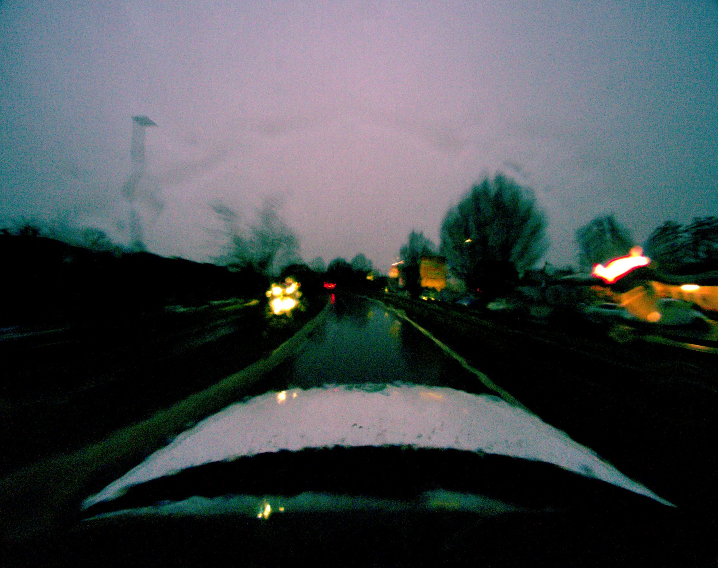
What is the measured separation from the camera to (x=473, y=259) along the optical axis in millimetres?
12801

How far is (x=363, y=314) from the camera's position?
33.0 meters

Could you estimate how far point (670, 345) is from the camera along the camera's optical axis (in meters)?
12.5

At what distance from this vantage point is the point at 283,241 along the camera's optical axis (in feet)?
23.7

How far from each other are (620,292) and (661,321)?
19.0 metres

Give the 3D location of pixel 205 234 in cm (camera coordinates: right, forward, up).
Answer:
(-397, 674, 119)

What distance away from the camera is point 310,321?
385 inches

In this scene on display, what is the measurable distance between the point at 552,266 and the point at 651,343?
50.8 m

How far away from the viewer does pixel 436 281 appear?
49.9ft

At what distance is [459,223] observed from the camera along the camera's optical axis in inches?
537

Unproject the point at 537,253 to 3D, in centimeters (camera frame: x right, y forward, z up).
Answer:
(750, 1162, 124)

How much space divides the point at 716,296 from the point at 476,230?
35418 millimetres

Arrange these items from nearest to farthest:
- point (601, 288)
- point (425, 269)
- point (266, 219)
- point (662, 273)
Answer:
point (266, 219), point (425, 269), point (662, 273), point (601, 288)

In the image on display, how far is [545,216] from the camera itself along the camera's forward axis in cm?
1185

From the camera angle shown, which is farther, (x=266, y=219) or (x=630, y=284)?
(x=630, y=284)

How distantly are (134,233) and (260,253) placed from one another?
24.3ft

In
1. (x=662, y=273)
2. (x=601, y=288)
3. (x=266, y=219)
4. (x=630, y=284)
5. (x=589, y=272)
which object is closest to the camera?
(x=266, y=219)

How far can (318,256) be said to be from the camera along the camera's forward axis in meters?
23.3

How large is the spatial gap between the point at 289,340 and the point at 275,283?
1.86 m

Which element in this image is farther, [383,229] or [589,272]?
[589,272]

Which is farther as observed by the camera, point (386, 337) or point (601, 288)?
point (601, 288)

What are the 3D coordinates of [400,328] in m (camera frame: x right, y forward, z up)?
(3.07, 22.32, -3.78)

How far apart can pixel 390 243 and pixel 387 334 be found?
740 centimetres
